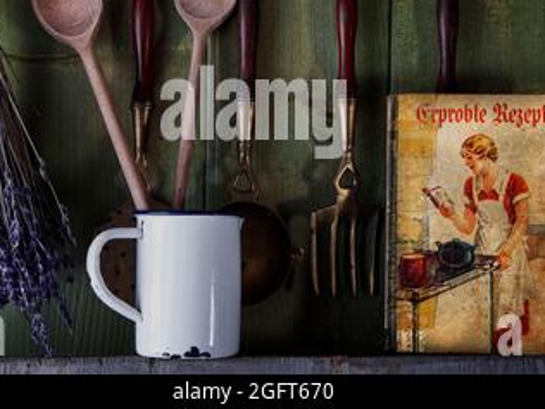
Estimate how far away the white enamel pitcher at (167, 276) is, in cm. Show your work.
Edges: (86, 271), (240, 271)
Real size ~ 13.8 cm
Size in the image = 240 - 86 = 154 px
Focal length ~ 1190 px
Depth = focal length * real size / size in the image = 1190 * 13.8 / 154 = 106.6 cm
